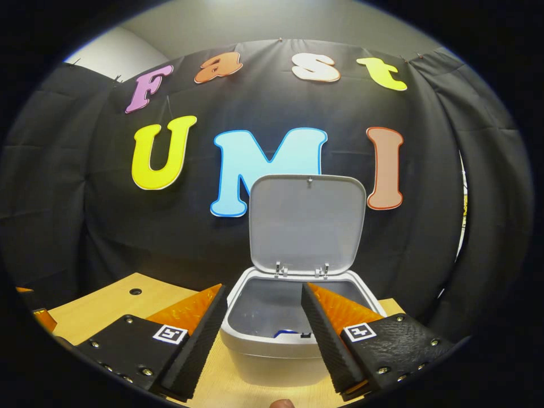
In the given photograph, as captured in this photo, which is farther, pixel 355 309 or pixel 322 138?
pixel 322 138

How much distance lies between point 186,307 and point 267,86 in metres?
0.684

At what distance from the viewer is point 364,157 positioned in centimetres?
47.9

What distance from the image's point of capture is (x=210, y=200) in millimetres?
531

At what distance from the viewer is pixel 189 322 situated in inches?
3.03

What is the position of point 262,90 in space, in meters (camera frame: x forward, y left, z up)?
(0.506, 0.028, 0.444)

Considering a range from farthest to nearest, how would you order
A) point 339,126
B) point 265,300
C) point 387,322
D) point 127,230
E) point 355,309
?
point 127,230
point 339,126
point 265,300
point 355,309
point 387,322

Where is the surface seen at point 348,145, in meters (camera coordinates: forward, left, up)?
(0.480, -0.230, 0.197)

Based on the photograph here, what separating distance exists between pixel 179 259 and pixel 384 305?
2.656ft

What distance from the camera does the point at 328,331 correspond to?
0.235 feet

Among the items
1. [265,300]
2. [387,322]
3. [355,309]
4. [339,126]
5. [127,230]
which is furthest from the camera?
[127,230]

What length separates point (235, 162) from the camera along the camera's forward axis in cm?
51.1

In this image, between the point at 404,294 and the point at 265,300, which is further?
the point at 404,294

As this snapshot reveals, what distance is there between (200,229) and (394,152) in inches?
27.53

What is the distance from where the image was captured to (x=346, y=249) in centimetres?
29.0

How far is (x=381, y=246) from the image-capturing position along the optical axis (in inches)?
20.64

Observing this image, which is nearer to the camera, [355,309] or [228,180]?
[355,309]

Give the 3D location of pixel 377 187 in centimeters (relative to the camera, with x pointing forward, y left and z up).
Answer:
(48.8, -32.4, 6.0)

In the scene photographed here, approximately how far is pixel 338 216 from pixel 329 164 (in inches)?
10.29

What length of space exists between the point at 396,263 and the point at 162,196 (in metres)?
0.892

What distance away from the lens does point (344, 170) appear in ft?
1.590

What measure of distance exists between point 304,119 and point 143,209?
0.655m

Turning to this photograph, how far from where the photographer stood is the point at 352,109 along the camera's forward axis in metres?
0.473
